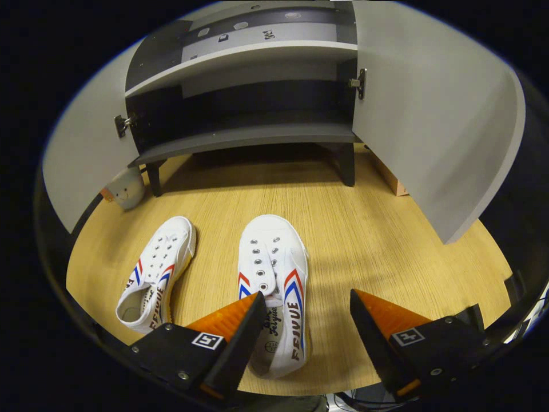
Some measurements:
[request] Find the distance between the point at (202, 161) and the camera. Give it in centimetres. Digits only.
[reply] 53.1
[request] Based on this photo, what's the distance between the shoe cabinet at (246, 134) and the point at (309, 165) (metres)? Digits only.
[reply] 0.187
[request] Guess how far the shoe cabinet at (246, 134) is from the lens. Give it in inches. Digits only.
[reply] 12.6
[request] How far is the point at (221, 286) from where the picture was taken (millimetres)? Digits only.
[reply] 224
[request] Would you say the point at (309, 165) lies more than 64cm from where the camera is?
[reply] No.
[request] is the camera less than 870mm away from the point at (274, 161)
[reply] Yes.
